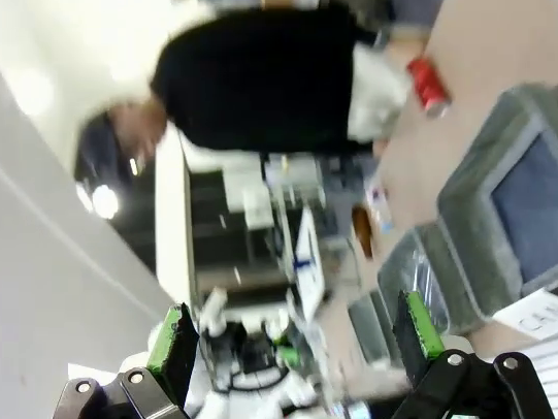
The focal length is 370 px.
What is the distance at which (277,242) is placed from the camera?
570.0 cm

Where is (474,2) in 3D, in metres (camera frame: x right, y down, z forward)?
(0.328, -0.350, 0.506)

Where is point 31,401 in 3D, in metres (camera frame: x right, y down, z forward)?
(-1.409, 1.080, 1.603)

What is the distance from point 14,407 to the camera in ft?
4.767

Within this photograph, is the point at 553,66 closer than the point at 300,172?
Yes

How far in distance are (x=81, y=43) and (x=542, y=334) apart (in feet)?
13.914

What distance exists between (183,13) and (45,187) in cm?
213.5

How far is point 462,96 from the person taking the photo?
2.008 ft

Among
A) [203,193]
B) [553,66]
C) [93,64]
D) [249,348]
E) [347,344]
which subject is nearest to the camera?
[553,66]

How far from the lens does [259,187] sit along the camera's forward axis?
5756 millimetres

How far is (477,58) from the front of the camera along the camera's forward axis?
54.5cm

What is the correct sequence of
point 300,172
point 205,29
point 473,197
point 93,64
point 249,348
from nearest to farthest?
point 473,197
point 249,348
point 205,29
point 93,64
point 300,172

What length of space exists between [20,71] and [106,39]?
112.0 cm

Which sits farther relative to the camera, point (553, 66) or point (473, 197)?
point (473, 197)

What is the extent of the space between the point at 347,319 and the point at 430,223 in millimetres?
1611

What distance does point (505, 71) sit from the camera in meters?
0.478

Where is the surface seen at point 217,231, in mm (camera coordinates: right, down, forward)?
(-961, 342, 5786)

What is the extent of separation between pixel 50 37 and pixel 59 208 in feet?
6.686

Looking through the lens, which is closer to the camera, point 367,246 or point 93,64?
point 367,246

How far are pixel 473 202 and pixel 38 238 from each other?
2.479 metres

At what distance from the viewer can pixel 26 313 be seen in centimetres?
183.6

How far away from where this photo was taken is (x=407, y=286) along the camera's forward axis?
3.001 ft

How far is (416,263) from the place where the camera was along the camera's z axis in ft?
2.849
